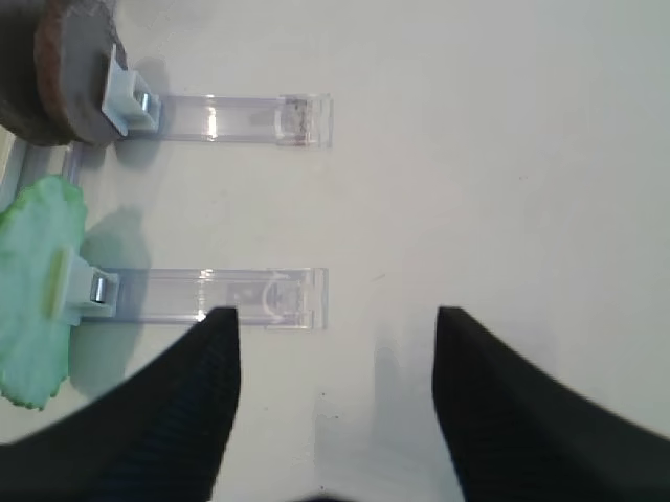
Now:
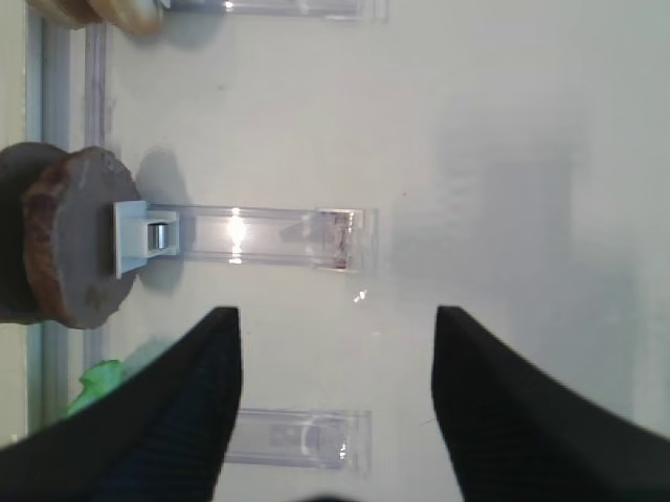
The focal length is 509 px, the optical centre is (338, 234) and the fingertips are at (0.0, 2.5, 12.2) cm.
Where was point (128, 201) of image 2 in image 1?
[120, 63]
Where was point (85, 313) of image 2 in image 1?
[73, 108]
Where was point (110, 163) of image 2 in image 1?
[112, 30]
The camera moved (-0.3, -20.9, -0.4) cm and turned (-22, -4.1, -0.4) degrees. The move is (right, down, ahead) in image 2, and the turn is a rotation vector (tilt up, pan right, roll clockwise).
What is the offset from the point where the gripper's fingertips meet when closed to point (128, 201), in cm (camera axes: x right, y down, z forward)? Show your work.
Match in image 1: (120, 63)
Lens distortion: small
Without the rotation = (120, 63) rotated by (22, 4.1, 0.4) degrees = (118, -193)
Shift in y = -193 - 201 = -394 px
Pixels from centre = -193 - 234 = -427 px
Depth = (focal length · move down - pixels from centre · move ahead) / shift = (509 · (-20.9) - (-427) · (-0.4)) / (-394) = (-10638.1 - 170.8) / (-394) = -10808.9 / (-394) = 27.4 cm
Right of the camera = (x - centre x) · depth / focal length = (128 - 338) · 27.4 / 509 = -11.3 cm
Down from the camera = (y - centre y) · depth / focal length = (201 - 234) · 27.4 / 509 = -1.8 cm
Offset = (right, down, depth) - fingertips = (-11.3, -1.8, 27.4) - (0.0, 2.5, 12.2) = (-11.3, -4.3, 15.2) cm
If I closed now, would that point be between the fingertips? no
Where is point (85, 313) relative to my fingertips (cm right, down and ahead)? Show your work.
Match in image 1: (73, 108)
Lens distortion: small
Without the rotation = (73, 108) rotated by (22, 4.1, 0.4) degrees = (74, -126)
Shift in y = -126 - 313 = -439 px
Pixels from centre = -126 - 234 = -360 px
Depth = (focal length · move down - pixels from centre · move ahead) / shift = (509 · (-20.9) - (-360) · (-0.4)) / (-439) = (-10638.1 - 144) / (-439) = -10782.1 / (-439) = 24.6 cm
Right of the camera ≈ -12.1 cm
Down from the camera ≈ 3.7 cm
Offset = (right, down, depth) - fingertips = (-12.1, 3.7, 24.6) - (0.0, 2.5, 12.2) = (-12.1, 1.2, 12.4) cm
If I closed now, would that point be between the fingertips? no
